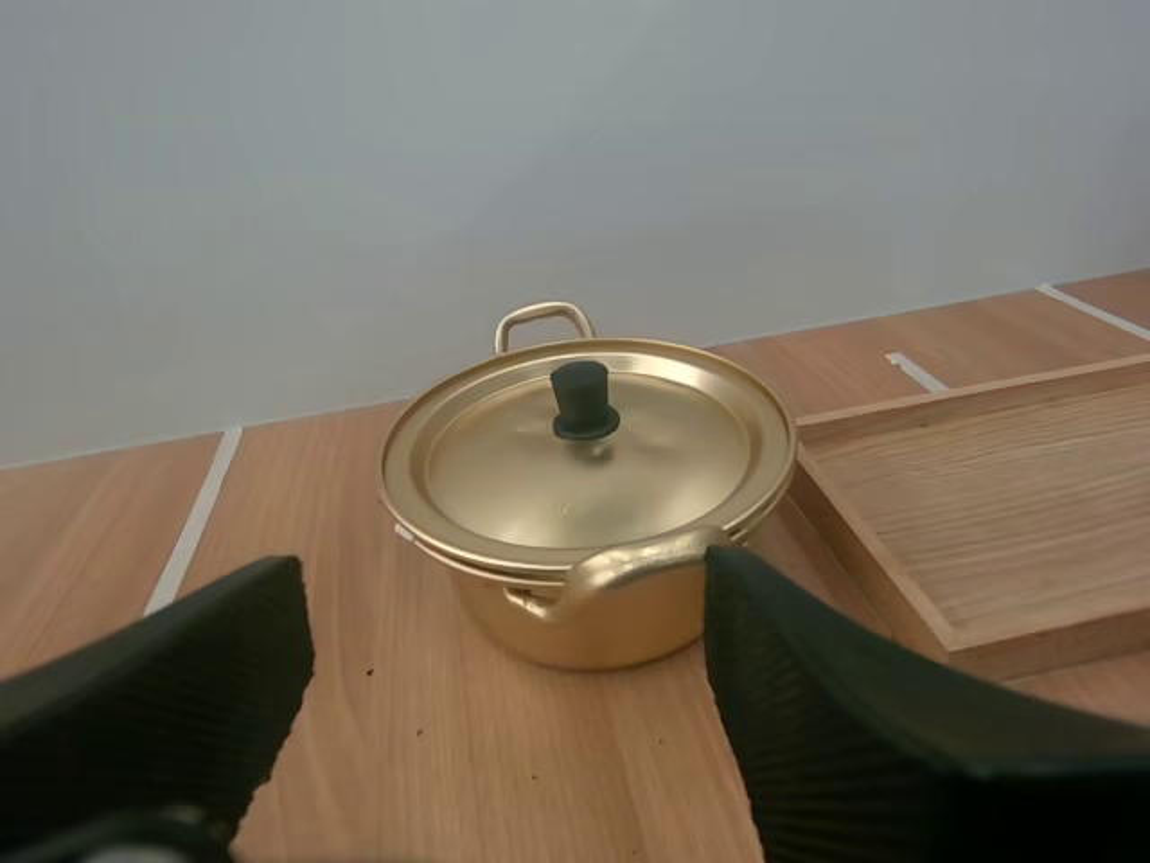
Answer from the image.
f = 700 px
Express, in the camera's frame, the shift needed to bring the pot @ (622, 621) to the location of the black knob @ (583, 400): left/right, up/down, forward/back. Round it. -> Left 0.01 m, up 0.08 m, forward 0.03 m.
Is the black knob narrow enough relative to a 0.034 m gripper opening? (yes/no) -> Yes.
